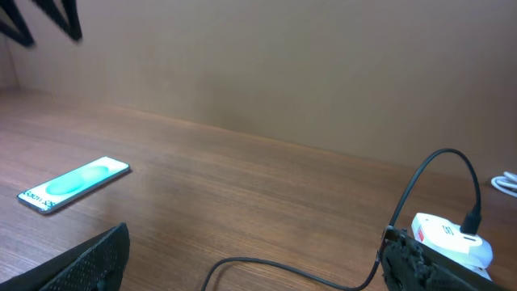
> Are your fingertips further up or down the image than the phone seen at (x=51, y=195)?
The fingertips are further down in the image.
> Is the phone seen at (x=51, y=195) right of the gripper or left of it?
Going by the photo, left.
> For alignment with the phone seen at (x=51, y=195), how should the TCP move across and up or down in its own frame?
The gripper should go 0.296 m left and 0.149 m down.
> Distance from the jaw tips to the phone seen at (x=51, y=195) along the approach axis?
Close to 0.235 m.
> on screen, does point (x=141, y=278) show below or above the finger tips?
In the picture, point (x=141, y=278) is below the finger tips.
